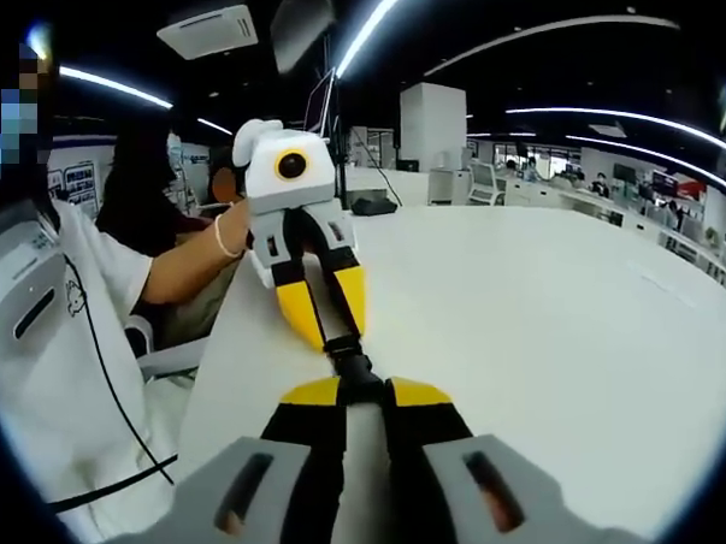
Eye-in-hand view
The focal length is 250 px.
Subtracting the depth of point (471, 368) from that of point (402, 158) gives 495 cm.
In camera coordinates, point (281, 152) has a depth of 17 cm.
From where the picture was taken, point (336, 270) is about 18 cm away.
